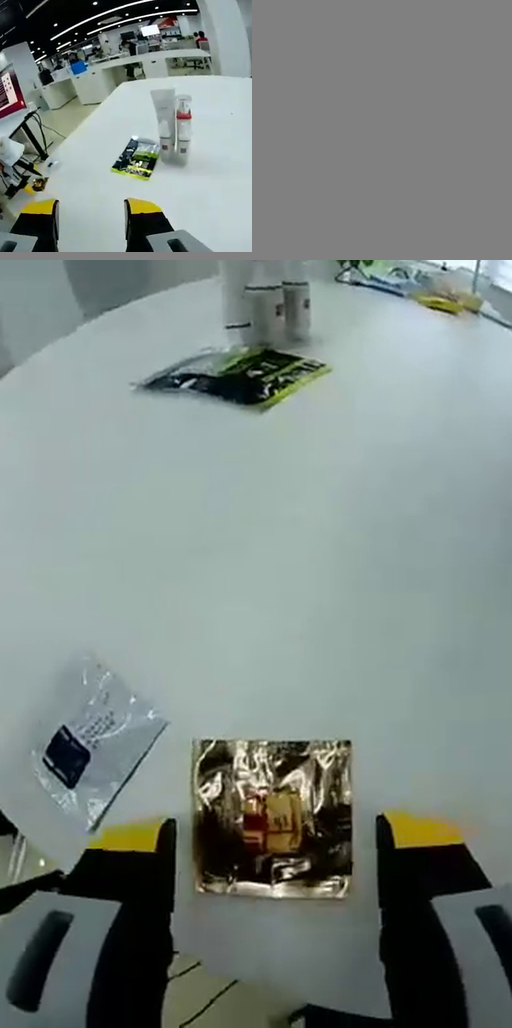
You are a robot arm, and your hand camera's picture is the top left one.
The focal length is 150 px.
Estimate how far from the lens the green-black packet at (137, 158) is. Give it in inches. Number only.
16.6
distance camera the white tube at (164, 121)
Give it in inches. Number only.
13.5
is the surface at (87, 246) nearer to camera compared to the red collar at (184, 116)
yes
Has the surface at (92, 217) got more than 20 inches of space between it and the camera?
no
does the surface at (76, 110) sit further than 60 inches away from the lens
yes
